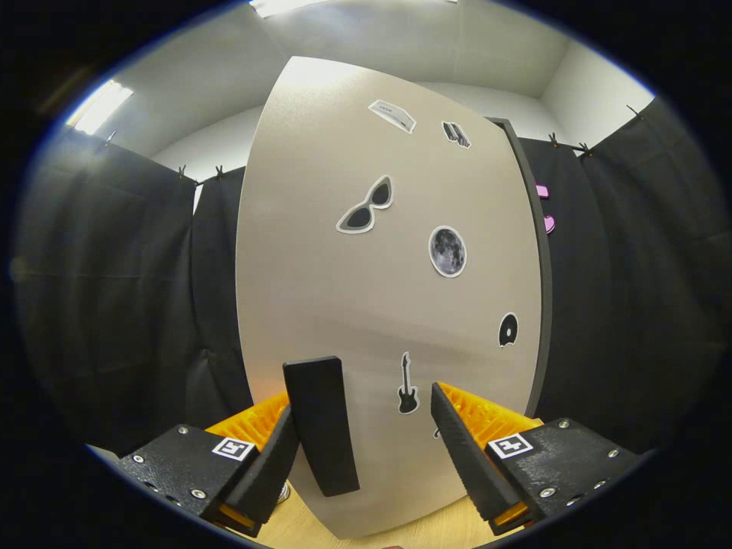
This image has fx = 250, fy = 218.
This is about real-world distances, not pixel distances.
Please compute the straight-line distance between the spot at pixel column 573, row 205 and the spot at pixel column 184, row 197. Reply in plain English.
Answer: The spot at pixel column 184, row 197 lies at a distance from the spot at pixel column 573, row 205 of about 1660 millimetres.
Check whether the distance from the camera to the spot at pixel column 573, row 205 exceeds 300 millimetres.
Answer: Yep.
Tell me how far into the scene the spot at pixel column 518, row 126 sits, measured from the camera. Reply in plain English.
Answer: From the lens, the spot at pixel column 518, row 126 is about 1096 millimetres away.
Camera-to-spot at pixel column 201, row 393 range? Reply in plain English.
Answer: In this image, the depth of the spot at pixel column 201, row 393 is roughly 741 millimetres.
